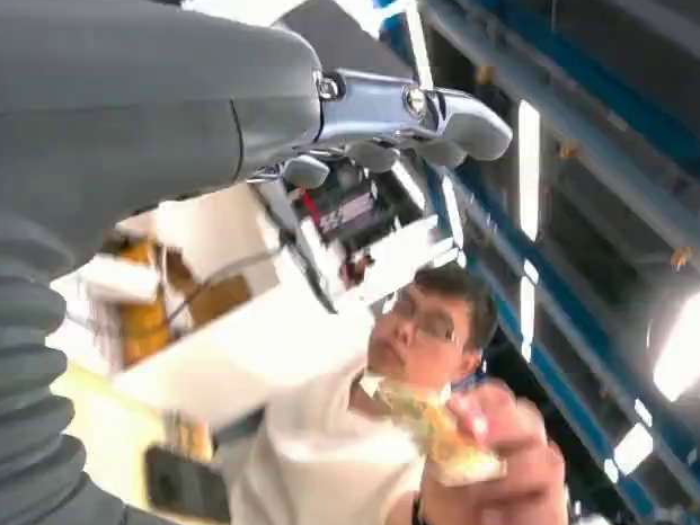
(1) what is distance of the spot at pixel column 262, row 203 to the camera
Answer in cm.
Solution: 64.2
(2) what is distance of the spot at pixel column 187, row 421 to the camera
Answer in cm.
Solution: 67.4
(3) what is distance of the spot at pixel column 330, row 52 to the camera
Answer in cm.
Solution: 70.6
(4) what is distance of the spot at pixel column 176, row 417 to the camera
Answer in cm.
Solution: 65.7
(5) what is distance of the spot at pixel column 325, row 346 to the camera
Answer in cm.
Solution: 67.1
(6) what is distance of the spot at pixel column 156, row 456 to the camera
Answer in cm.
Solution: 58.4
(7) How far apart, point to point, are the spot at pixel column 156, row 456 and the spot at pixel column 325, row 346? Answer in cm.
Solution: 24.1
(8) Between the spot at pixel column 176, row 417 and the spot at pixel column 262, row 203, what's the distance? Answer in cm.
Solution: 30.4
